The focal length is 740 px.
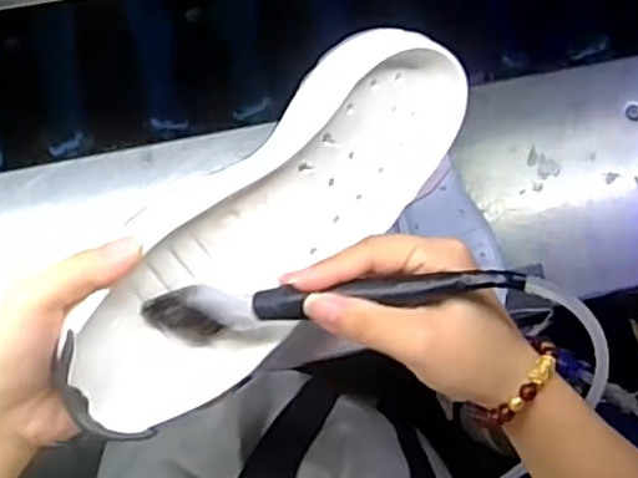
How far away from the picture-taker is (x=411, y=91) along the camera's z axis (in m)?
0.41

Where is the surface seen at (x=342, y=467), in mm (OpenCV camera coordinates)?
(16, 155, 501)

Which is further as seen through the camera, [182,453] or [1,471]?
[182,453]

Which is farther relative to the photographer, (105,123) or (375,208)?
(105,123)

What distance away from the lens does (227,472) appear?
0.47m

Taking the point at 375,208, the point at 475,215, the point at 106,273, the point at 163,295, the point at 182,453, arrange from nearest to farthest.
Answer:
the point at 106,273 → the point at 163,295 → the point at 375,208 → the point at 182,453 → the point at 475,215

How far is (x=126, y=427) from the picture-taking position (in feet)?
1.12

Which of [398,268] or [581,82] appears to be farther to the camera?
[581,82]

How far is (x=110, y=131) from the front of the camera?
0.73 meters

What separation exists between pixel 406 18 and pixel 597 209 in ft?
0.93

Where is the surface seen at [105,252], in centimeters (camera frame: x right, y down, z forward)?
(-9.1, 0.6, 31.5)

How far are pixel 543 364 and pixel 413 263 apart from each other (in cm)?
7.4

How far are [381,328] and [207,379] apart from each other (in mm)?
102

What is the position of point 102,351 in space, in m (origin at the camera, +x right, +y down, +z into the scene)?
(-0.102, 0.053, 0.351)

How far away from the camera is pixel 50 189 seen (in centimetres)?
65.4

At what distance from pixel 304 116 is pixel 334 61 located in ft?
0.12

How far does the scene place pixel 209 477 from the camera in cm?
47.7

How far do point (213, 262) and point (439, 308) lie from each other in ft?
0.37

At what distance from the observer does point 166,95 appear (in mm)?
737

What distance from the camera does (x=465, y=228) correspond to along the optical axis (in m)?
0.68

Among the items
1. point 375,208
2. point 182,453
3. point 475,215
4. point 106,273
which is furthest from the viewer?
point 475,215

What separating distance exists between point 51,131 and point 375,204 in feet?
1.42

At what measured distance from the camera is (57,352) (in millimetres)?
319
